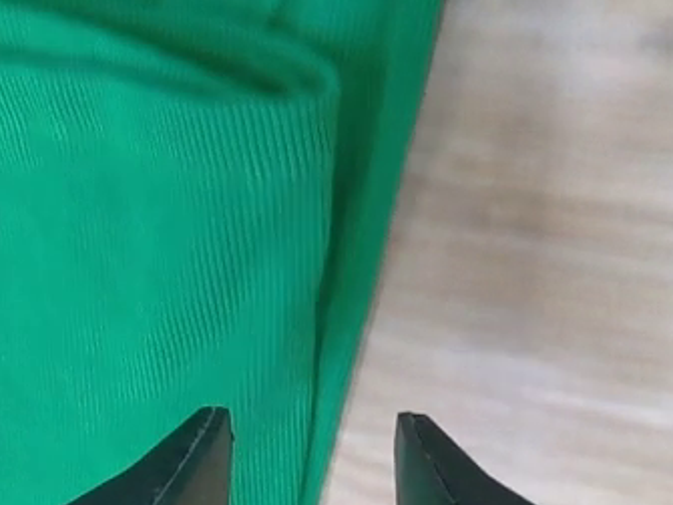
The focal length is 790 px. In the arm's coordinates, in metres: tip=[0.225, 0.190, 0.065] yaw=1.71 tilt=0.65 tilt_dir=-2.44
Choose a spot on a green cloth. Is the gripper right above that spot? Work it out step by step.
Green cloth: pixel (111, 87)
Spot straight below the gripper: (393, 340)
Error right in the image ≈ -0.050 m
Error up in the image ≈ 0.061 m
Image right, in the arm's axes = (cos(yaw), sin(yaw)) = (cos(1.71), sin(1.71)) = (-0.139, 0.990)
Image up, in the arm's axes = (-sin(yaw), cos(yaw)) = (-0.990, -0.139)
Move = error right × image right + error up × image up = -0.050 × (-0.139, 0.990) + 0.061 × (-0.990, -0.139) = (-0.053, -0.058) m
New position = tip + move = (0.225, 0.190) + (-0.053, -0.058) = (0.172, 0.132) m
Distance to move = √((-0.053)² + (-0.058)²) = 0.079 m
Lined up (within 0.02 m)? 0.079 ≥ 0.02, so no
